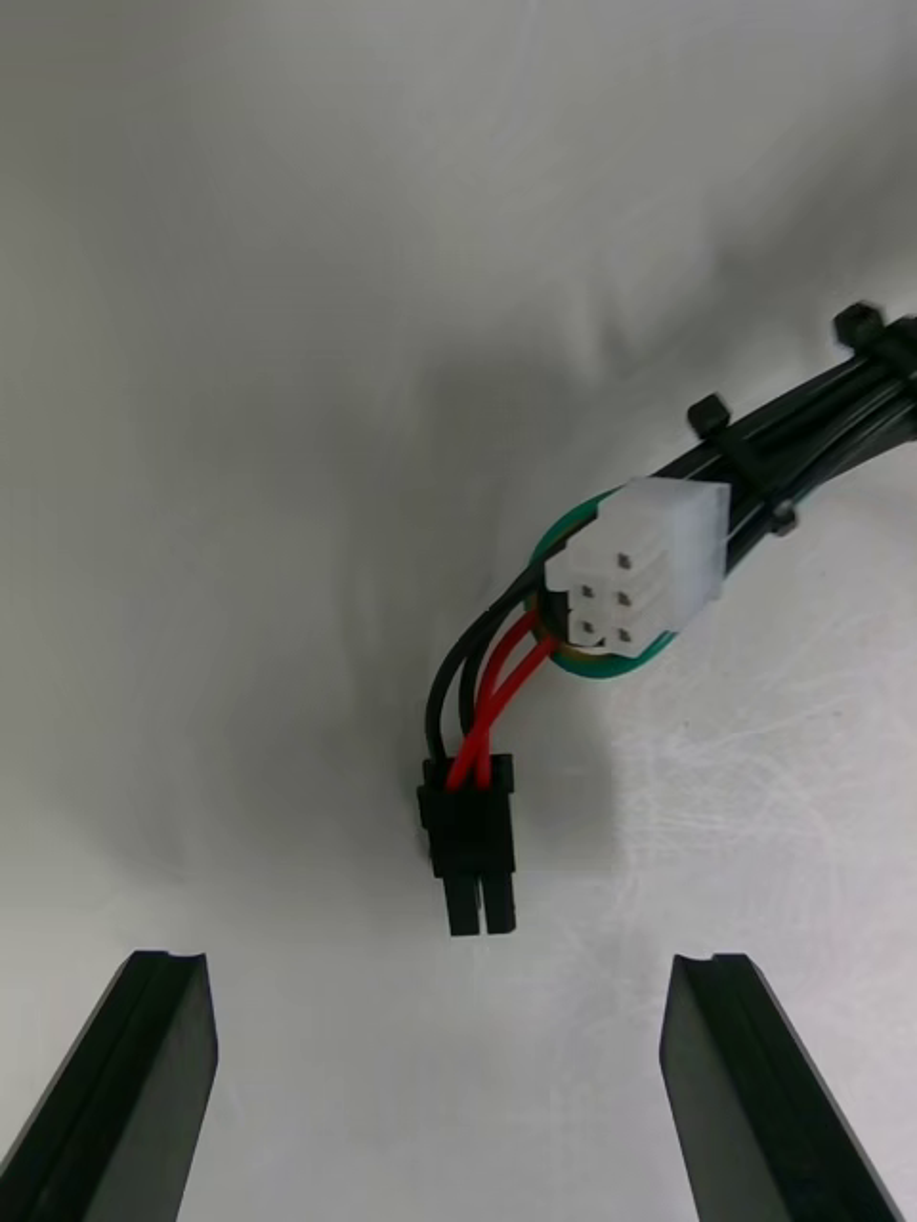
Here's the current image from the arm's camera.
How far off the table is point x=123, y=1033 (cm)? 3.4
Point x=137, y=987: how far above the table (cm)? 2.6
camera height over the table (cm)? 11.3
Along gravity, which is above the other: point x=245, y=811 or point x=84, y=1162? point x=84, y=1162
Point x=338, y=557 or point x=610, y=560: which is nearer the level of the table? point x=338, y=557
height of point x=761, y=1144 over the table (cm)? 4.8
